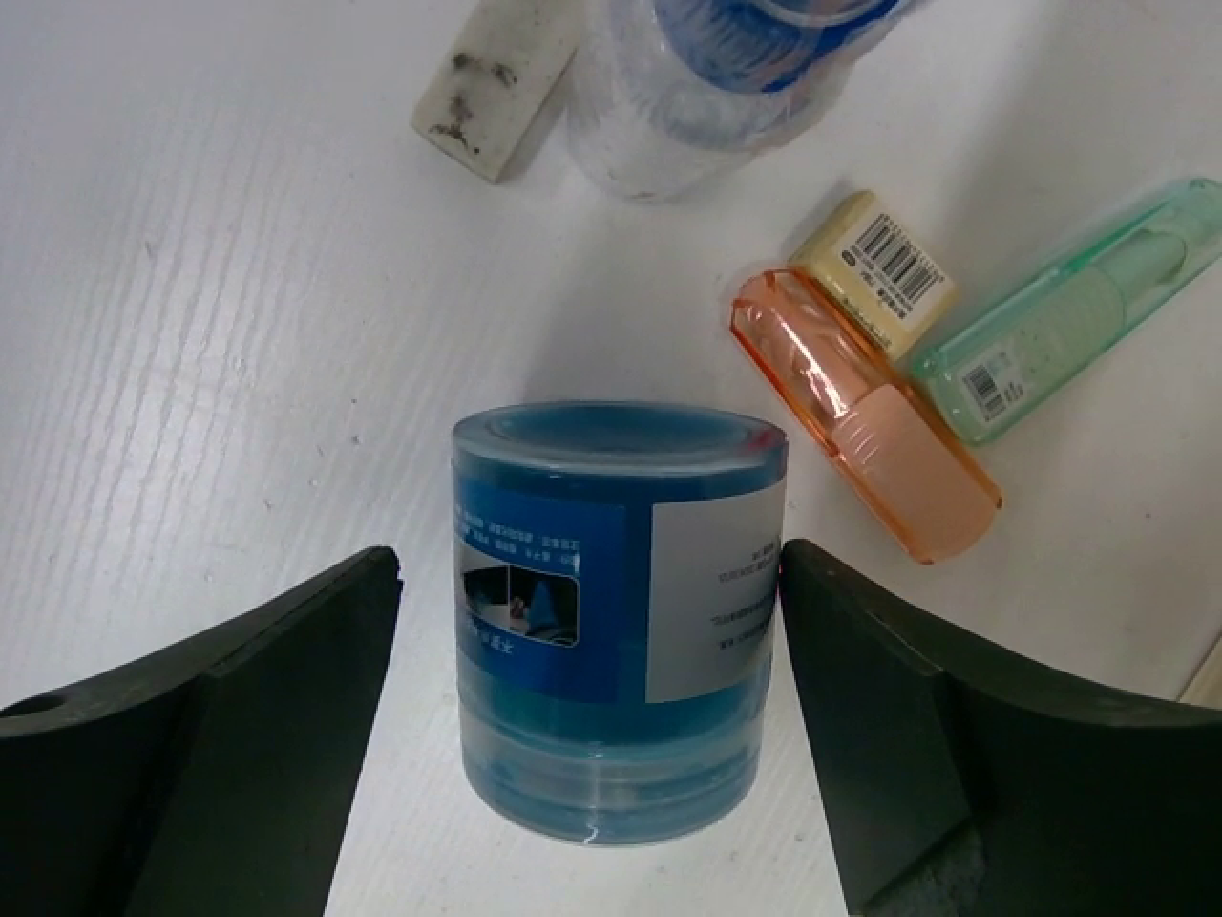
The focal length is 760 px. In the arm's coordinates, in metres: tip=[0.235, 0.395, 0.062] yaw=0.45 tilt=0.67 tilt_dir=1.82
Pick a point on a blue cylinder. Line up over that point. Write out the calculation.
Blue cylinder: at (615, 633)
Spot straight below the gripper: (588, 561)
Error right in the picture ≈ 0.000 m
Error up in the picture ≈ -0.001 m
Picture right, in the arm's axes = (cos(yaw), sin(yaw)) = (cos(0.45), sin(0.45)) = (0.900, 0.435)
Picture up, in the arm's axes = (-sin(yaw), cos(yaw)) = (-0.435, 0.900)
Move = error right × picture right + error up × picture up = 0.000 × (0.900, 0.435) + (-0.001) × (-0.435, 0.900) = (0.000, -0.001) m
Target = tip + move = (0.235, 0.395) + (0.000, -0.001) = (0.235, 0.394) m
Length of the move = √(0.000² + (-0.001)²) = 0.001 m
Lined up already (within 0.02 m)? 0.001 < 0.02, so yes
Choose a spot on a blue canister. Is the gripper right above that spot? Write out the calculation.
Blue canister: at (554, 726)
Spot straight below the gripper: (588, 561)
Error right in the picture ≈ -0.010 m
Error up in the picture ≈ -0.018 m
Picture right, in the arm's axes = (cos(yaw), sin(yaw)) = (cos(0.45), sin(0.45)) = (0.900, 0.435)
Picture up, in the arm's axes = (-sin(yaw), cos(yaw)) = (-0.435, 0.900)
Move = error right × picture right + error up × picture up = -0.010 × (0.900, 0.435) + (-0.018) × (-0.435, 0.900) = (-0.001, -0.021) m
Target = tip + move = (0.235, 0.395) + (-0.001, -0.021) = (0.234, 0.374) m
Length of the move = √((-0.001)² + (-0.021)²) = 0.021 m
Lined up (within 0.02 m)? 0.021 ≥ 0.02, so no
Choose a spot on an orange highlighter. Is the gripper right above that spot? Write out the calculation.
Orange highlighter: at (865, 411)
Spot straight below the gripper: (588, 561)
Error right in the picture ≈ 0.067 m
Error up in the picture ≈ 0.024 m
Picture right, in the arm's axes = (cos(yaw), sin(yaw)) = (cos(0.45), sin(0.45)) = (0.900, 0.435)
Picture up, in the arm's axes = (-sin(yaw), cos(yaw)) = (-0.435, 0.900)
Move = error right × picture right + error up × picture up = 0.067 × (0.900, 0.435) + 0.024 × (-0.435, 0.900) = (0.050, 0.051) m
Target = tip + move = (0.235, 0.395) + (0.050, 0.051) = (0.285, 0.446) m
Length of the move = √(0.050² + 0.051²) = 0.071 m
Lined up (within 0.02 m)? 0.071 ≥ 0.02, so no
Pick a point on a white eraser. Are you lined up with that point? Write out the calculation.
White eraser: at (493, 86)
Spot straight below the gripper: (588, 561)
Error right in the picture ≈ -0.014 m
Error up in the picture ≈ 0.092 m
Picture right, in the arm's axes = (cos(yaw), sin(yaw)) = (cos(0.45), sin(0.45)) = (0.900, 0.435)
Picture up, in the arm's axes = (-sin(yaw), cos(yaw)) = (-0.435, 0.900)
Move = error right × picture right + error up × picture up = -0.014 × (0.900, 0.435) + 0.092 × (-0.435, 0.900) = (-0.053, 0.077) m
Target = tip + move = (0.235, 0.395) + (-0.053, 0.077) = (0.182, 0.472) m
Length of the move = √((-0.053)² + 0.077²) = 0.093 m
Lined up (within 0.02 m)? 0.093 ≥ 0.02, so no
